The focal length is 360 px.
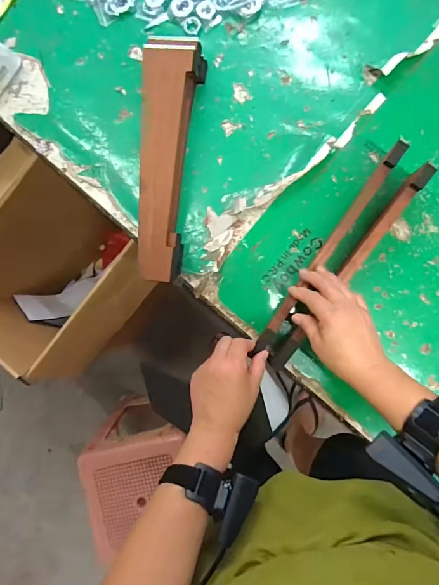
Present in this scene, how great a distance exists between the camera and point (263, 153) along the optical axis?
58.6 centimetres

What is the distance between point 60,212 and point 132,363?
652mm

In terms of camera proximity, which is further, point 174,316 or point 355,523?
point 174,316

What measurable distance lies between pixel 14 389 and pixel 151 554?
1.19 metres

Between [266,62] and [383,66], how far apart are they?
18.0 cm

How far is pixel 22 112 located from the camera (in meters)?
0.64

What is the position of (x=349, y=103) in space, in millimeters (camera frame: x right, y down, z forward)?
(206, -299, 575)

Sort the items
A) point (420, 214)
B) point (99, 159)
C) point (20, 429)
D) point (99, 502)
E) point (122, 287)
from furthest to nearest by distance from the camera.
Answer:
point (20, 429) > point (99, 502) > point (122, 287) > point (99, 159) > point (420, 214)

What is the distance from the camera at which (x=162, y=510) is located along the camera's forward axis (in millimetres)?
347

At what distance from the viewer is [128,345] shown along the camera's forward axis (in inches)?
57.38

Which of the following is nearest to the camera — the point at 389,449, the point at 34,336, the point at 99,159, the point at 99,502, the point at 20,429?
the point at 389,449

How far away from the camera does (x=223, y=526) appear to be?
0.38m

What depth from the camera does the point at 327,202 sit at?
576mm

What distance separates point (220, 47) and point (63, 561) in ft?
5.43

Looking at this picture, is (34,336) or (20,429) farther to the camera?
(20,429)

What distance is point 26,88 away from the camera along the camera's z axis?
0.64 metres

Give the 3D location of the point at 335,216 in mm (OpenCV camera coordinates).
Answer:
(183, -120, 572)

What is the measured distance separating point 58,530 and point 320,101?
158.7 cm

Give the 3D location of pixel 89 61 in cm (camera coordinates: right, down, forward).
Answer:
(-22.4, -39.8, 62.6)

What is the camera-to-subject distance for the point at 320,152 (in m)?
0.56

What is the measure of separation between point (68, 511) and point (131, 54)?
1.49m

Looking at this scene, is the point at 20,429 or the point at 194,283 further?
the point at 20,429

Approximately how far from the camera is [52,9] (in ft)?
2.08
